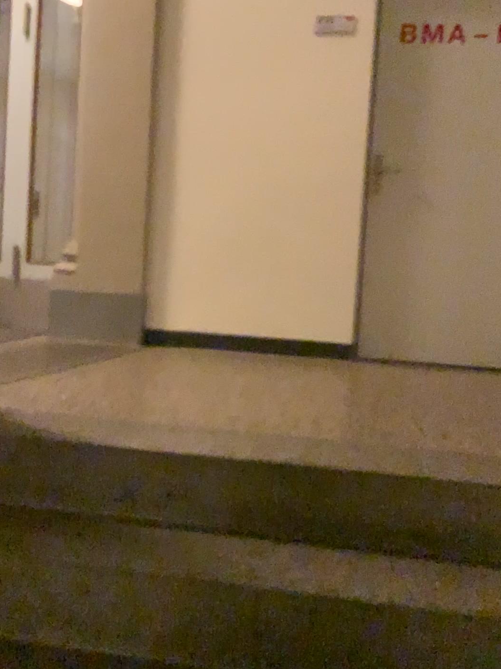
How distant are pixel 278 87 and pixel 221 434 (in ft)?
8.58

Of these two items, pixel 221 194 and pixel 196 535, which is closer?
pixel 196 535

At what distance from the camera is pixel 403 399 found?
8.71 ft

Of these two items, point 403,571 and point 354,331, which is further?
point 354,331

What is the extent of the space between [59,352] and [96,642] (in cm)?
225

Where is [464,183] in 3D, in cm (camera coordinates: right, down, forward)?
(113, -79, 405)

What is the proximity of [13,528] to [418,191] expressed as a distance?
308 cm

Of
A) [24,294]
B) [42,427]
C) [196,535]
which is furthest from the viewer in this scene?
[24,294]

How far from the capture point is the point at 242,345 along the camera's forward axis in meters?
4.20

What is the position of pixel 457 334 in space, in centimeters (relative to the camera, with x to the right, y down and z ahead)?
(109, 0, 410)

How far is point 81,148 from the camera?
13.6ft

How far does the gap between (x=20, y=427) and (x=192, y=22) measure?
2.96 meters

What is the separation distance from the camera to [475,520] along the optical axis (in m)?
1.65

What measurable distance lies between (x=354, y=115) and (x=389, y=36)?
49 centimetres

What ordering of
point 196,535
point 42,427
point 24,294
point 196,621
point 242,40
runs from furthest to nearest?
point 24,294, point 242,40, point 42,427, point 196,535, point 196,621

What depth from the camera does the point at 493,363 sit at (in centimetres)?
407

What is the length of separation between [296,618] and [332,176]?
298cm

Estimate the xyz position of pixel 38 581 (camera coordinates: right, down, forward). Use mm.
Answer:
(-404, 471, 1484)

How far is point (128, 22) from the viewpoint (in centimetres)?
407

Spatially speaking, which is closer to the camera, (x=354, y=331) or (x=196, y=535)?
(x=196, y=535)

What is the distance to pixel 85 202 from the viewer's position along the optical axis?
4.15 metres

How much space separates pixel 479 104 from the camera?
13.2 ft

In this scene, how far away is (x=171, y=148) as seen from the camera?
4.16 m
